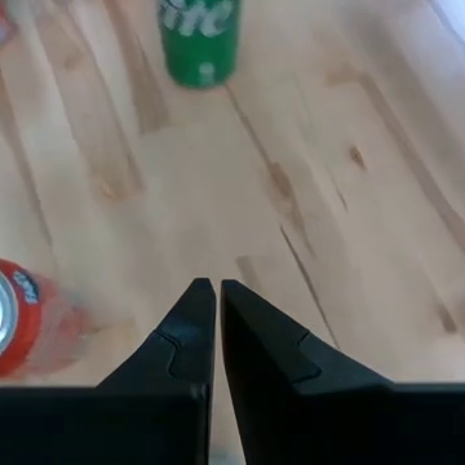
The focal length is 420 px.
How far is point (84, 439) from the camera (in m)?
0.035
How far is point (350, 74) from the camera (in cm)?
37.0
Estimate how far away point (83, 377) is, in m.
0.309
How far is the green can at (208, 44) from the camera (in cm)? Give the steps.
True span: about 5.7 cm
Opposite edges: (163, 44), (237, 44)
Span in pixels = 237 - 163 = 74 px
Depth = focal length * true span / span in pixels = 420 * 5.7 / 74 = 32.4 cm
